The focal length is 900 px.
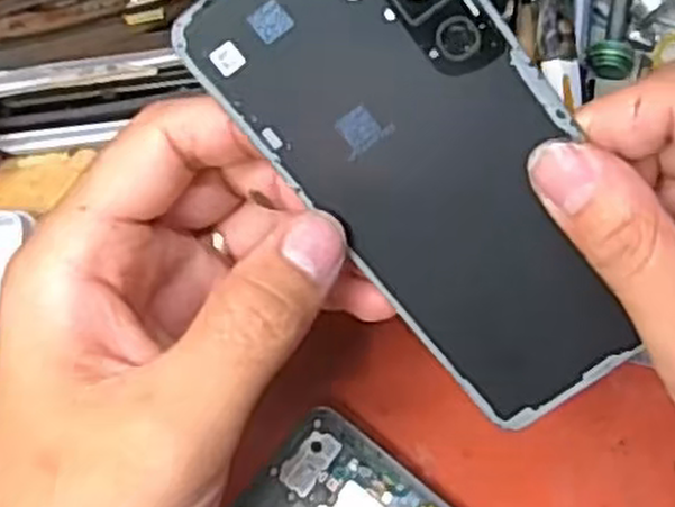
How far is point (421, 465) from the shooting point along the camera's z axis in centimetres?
32.2

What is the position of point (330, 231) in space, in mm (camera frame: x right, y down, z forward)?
(-1, -6, 230)

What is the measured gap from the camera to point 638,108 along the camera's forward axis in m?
0.212

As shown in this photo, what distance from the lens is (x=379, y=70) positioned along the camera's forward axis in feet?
0.719

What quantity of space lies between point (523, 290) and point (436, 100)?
0.059 metres

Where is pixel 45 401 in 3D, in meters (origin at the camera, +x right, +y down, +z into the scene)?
(-0.064, 0.032, 0.220)

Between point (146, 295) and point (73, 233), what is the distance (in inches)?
1.04

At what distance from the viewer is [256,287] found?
0.219 m

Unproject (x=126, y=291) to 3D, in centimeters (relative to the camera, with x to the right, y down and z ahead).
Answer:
(-5.0, 0.8, 23.2)

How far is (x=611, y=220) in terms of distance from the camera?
0.698 ft

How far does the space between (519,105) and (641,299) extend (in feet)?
0.186

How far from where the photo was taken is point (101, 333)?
225 millimetres

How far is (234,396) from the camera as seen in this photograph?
0.702ft

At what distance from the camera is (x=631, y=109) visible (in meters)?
0.213

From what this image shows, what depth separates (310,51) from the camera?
0.717ft

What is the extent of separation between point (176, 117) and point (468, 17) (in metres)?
0.077

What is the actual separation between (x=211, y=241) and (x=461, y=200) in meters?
0.076
